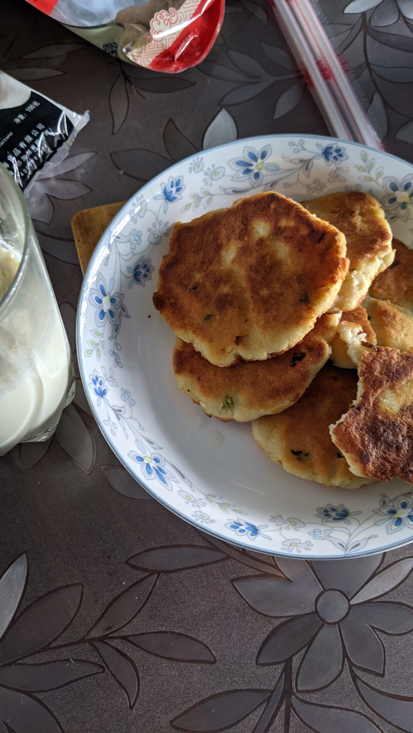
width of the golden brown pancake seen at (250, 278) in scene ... 3.9 in
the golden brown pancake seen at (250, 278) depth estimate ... 13.4 in
